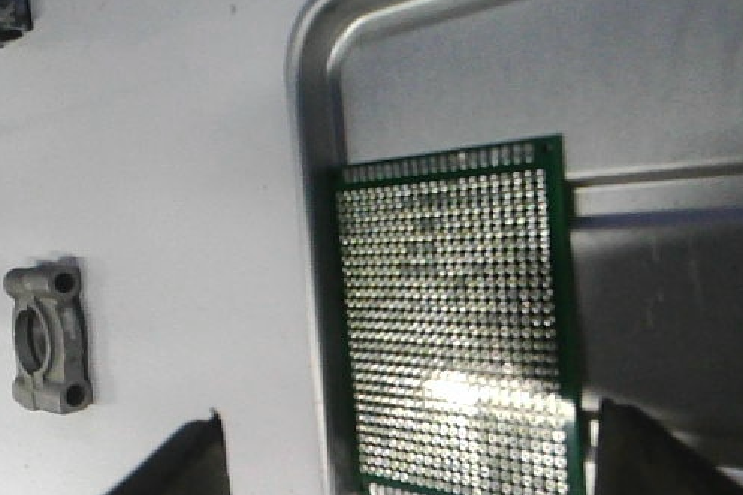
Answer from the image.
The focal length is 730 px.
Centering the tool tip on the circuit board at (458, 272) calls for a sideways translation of 10mm to the right.
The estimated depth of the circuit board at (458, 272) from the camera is 153mm.
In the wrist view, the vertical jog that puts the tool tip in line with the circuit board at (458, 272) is 16mm up.
